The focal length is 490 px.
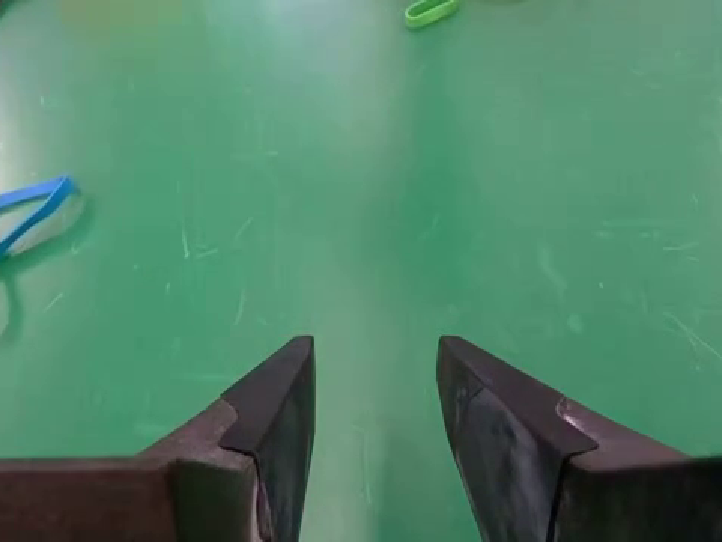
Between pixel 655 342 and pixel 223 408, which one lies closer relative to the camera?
pixel 223 408

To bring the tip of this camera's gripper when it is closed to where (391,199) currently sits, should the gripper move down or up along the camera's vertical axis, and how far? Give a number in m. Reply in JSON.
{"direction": "up", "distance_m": 0.050}

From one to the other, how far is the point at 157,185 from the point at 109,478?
0.227 meters

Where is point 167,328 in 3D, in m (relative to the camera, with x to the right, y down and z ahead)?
(-0.077, 0.023, 0.188)

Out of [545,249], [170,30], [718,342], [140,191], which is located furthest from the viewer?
[170,30]

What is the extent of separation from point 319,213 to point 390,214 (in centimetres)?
3.1

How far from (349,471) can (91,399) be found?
0.335 ft

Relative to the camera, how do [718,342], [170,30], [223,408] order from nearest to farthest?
[223,408] < [718,342] < [170,30]

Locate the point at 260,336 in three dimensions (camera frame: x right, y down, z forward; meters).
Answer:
(-0.038, 0.024, 0.180)

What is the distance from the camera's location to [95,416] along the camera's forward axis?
0.171 m

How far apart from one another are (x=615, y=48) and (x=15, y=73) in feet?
1.243

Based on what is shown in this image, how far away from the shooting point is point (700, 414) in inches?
5.66

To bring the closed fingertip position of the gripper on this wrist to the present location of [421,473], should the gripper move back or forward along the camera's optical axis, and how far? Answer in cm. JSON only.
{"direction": "forward", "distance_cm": 3.5}

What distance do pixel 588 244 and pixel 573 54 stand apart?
0.115 metres

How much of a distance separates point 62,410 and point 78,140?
0.167 meters

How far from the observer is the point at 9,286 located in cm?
21.5

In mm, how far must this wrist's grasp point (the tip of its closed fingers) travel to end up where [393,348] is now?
61

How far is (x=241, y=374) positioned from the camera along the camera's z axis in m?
0.172

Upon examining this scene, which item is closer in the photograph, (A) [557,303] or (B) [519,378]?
(B) [519,378]

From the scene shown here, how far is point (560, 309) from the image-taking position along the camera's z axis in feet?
0.553

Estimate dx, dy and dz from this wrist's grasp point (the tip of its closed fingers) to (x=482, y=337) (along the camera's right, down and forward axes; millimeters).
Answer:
(37, 3, 57)

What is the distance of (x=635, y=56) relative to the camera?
234 millimetres

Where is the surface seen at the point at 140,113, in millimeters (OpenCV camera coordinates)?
(-128, -91, 274)

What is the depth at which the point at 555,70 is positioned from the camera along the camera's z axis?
0.780ft

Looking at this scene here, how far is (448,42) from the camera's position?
0.863ft

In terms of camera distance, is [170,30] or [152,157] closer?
[152,157]

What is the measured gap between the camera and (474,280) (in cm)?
17.9
